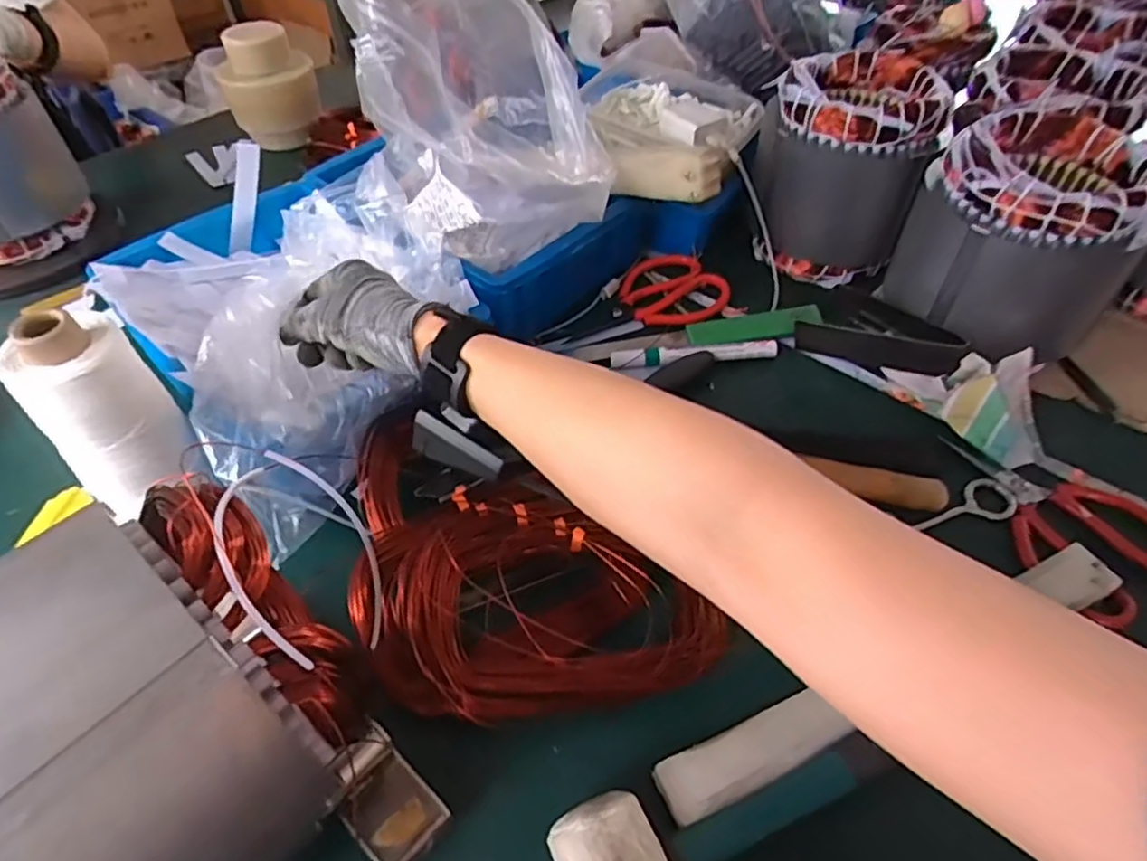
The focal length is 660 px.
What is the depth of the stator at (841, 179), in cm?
60.0
